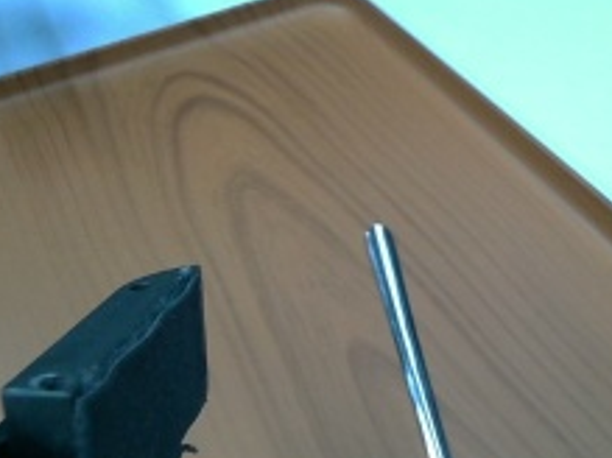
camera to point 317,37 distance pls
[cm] It's about 35.6 cm away.
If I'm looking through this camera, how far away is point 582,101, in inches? Approximately 11.6 in.
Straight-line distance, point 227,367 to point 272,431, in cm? ~3.0 cm
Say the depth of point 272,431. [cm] Close to 19.8 cm.
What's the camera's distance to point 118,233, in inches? About 10.6 in.
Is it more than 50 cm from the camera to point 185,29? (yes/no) No.
